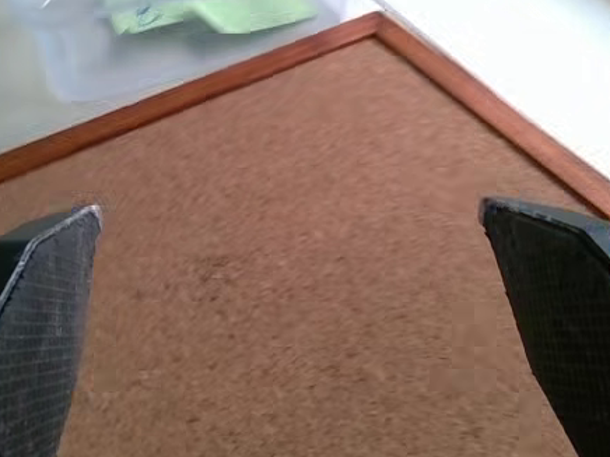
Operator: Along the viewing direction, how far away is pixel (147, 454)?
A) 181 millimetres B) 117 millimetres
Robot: A
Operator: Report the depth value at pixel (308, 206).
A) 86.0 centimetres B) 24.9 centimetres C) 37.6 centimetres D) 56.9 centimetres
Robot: B
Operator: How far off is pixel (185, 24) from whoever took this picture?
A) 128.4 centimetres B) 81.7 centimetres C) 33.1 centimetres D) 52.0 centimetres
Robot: C
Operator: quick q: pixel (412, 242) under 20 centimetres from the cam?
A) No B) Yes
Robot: A
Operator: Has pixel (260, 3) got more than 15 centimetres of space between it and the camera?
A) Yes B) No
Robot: A
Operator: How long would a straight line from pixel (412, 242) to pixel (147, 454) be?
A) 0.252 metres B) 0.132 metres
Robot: B
